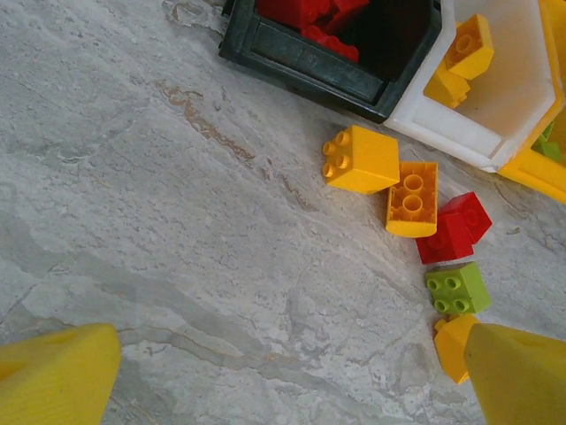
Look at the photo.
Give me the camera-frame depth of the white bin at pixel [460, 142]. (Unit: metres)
The camera is 0.265 m from the white bin at pixel [460, 142].
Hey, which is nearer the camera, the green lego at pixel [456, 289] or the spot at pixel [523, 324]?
The green lego at pixel [456, 289] is the nearer one.
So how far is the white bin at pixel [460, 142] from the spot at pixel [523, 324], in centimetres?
Estimated: 17.4 cm.
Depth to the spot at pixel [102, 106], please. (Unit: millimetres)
The spot at pixel [102, 106] sits about 184 mm away.
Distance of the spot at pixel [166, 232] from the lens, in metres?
About 0.184 m.
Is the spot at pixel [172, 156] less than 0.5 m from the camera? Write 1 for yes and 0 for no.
1
